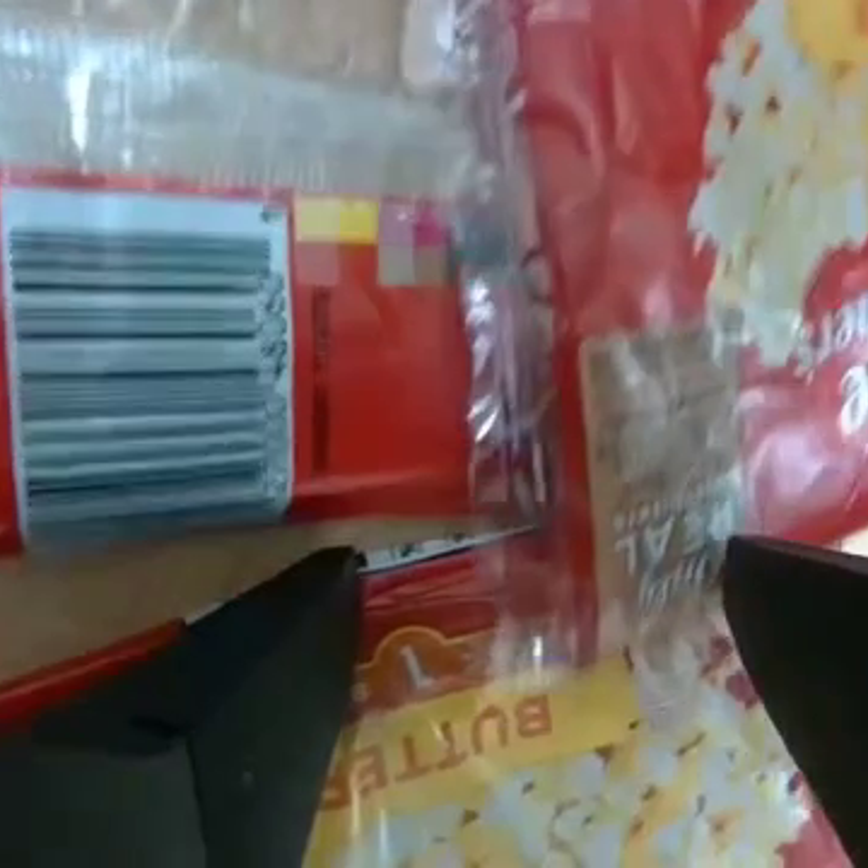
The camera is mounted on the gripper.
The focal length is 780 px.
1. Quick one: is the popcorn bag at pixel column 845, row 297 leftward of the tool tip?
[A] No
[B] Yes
[A] No
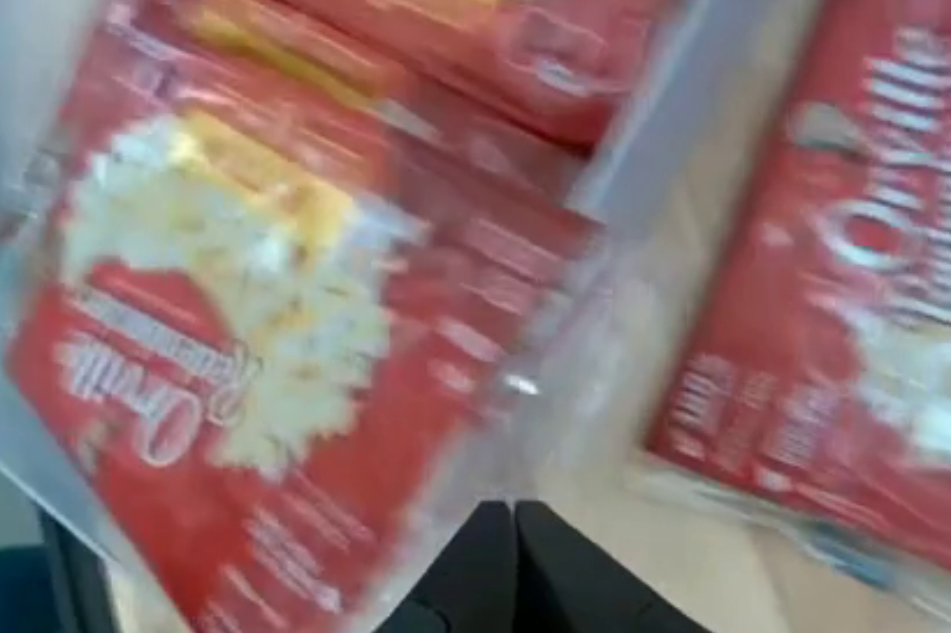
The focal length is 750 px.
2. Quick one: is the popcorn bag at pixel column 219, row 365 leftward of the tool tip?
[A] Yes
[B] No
[A] Yes
